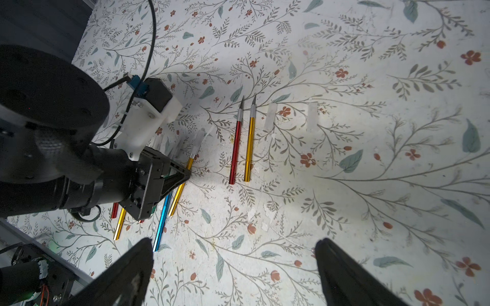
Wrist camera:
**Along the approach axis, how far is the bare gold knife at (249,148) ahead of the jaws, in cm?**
17.0 cm forward.

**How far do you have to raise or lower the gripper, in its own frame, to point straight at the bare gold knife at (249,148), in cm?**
Move 2.6 cm down.

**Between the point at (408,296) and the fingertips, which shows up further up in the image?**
The fingertips are further up in the image.

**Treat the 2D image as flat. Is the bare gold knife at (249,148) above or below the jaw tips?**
The bare gold knife at (249,148) appears above the jaw tips in the 2D image.

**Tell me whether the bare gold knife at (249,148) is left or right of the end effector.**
The answer is right.

